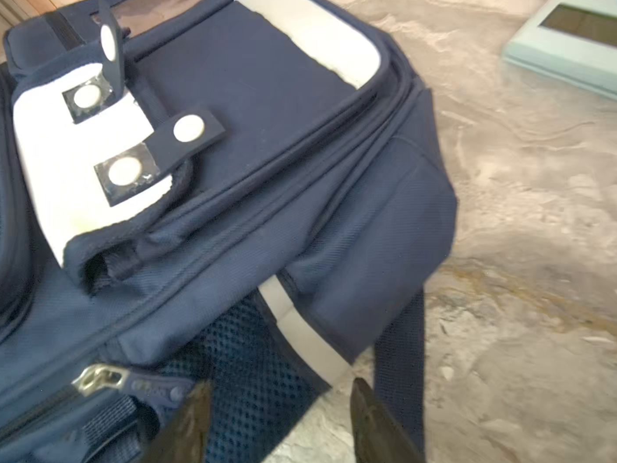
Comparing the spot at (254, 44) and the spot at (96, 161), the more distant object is the spot at (254, 44).
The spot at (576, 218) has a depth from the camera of 17 cm.
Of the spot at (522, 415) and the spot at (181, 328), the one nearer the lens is the spot at (181, 328).
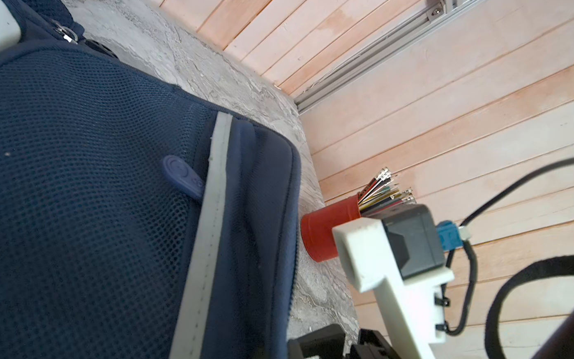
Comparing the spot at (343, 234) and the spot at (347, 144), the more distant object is the spot at (347, 144).
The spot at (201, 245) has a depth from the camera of 12 cm.
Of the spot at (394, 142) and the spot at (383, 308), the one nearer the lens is the spot at (383, 308).
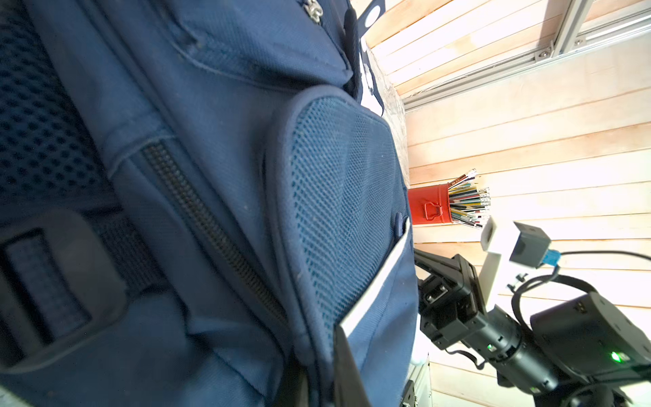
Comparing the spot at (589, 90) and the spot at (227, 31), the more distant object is the spot at (589, 90).
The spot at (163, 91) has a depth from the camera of 6 cm.
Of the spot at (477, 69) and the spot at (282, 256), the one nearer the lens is the spot at (282, 256).
